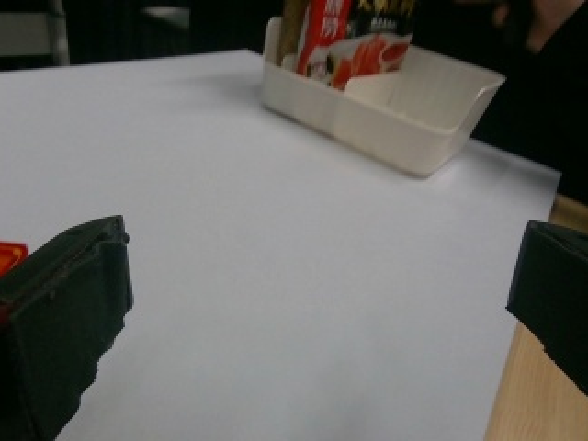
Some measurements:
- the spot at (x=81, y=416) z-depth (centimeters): 15
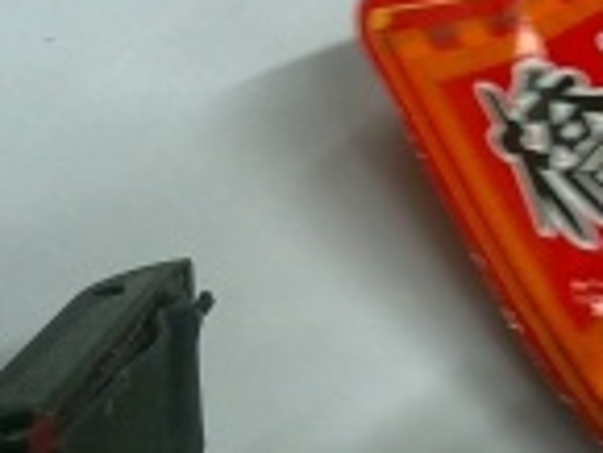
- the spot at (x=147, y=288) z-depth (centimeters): 9
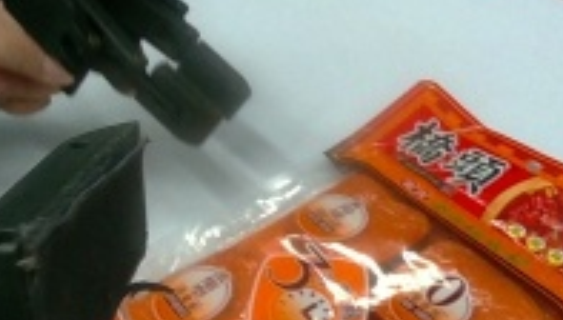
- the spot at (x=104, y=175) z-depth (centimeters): 9
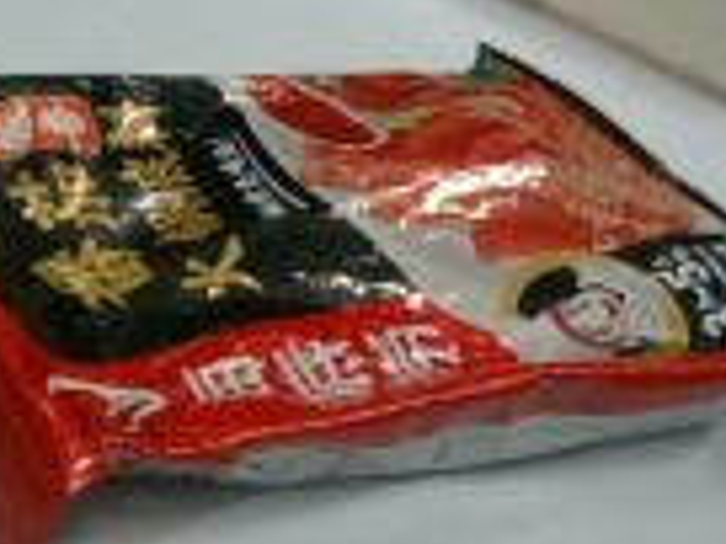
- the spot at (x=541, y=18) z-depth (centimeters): 49
